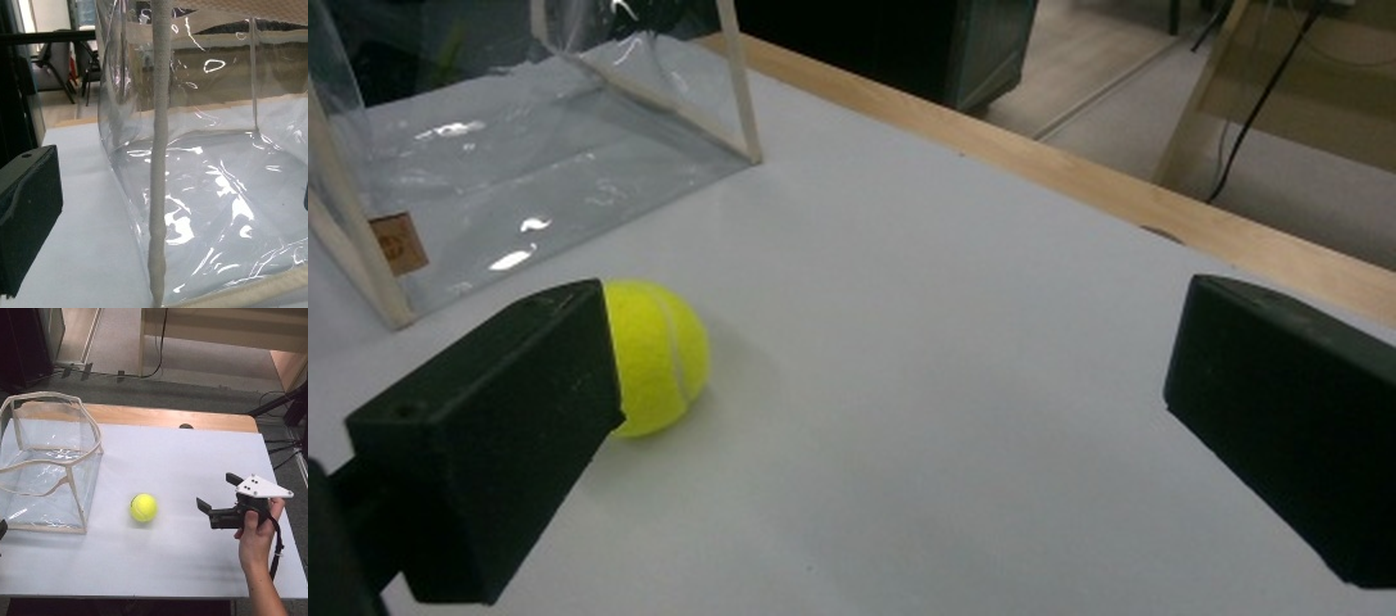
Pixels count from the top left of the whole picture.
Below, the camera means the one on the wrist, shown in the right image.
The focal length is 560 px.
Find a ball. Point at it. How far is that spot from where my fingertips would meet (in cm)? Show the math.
Where the fingertips would meet: pixel (895, 340), depth ≈ 11.2 cm
Ball: pixel (657, 355), depth ≈ 21.5 cm
Forward = object depth - fingertip depth = 21.5 - 11.2 = 10.3 cm
Right of the fingertips ≈ -8.3 cm
Down from the fingertips ≈ 1.2 cm
Distance = √(forward² + right² + down²) = √(10.3² + (-8.3)² + 1.2²) = 13.3 cm
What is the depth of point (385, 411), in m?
0.055
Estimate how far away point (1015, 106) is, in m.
2.058
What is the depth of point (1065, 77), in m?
2.243
